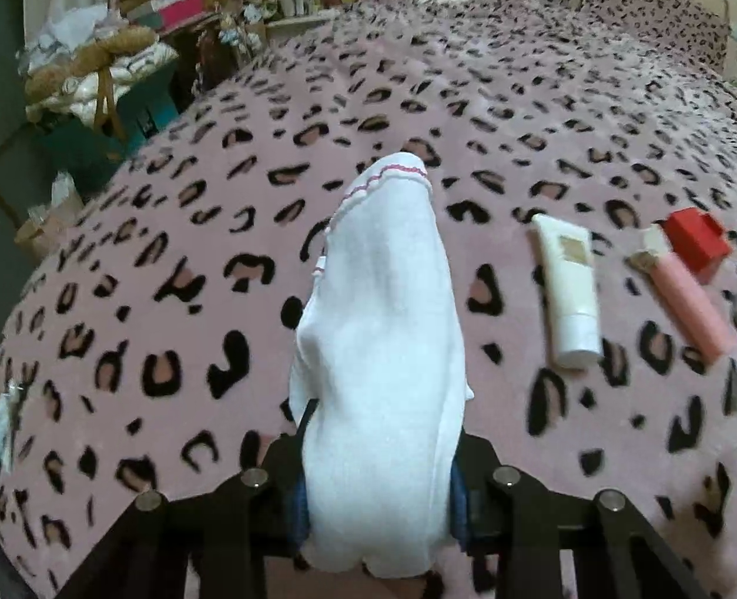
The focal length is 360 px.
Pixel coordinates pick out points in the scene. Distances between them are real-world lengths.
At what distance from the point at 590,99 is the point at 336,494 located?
0.524 meters

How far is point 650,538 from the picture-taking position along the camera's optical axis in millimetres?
44

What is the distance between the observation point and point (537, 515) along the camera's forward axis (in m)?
0.059

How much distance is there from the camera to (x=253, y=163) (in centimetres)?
30.0

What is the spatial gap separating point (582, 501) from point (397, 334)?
0.063m

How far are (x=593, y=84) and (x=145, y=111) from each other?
1.021 metres

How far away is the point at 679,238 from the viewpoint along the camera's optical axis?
0.190 meters

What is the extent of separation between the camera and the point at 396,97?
1.149ft

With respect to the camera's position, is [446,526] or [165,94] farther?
[165,94]

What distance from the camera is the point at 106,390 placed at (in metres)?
0.198

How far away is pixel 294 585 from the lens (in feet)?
0.447

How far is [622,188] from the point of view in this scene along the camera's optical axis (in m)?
0.257

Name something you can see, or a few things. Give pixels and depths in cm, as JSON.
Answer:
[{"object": "white sock", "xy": [384, 343], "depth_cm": 8.7}]

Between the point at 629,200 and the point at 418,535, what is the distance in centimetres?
31.5

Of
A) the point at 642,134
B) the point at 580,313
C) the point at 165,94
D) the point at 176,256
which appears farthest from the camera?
the point at 165,94

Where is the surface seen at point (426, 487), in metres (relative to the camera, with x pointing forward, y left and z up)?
(0.073, -0.013, -0.042)

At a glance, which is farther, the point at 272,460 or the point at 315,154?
the point at 315,154

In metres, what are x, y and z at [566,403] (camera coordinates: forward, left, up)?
(0.171, -0.108, -0.056)
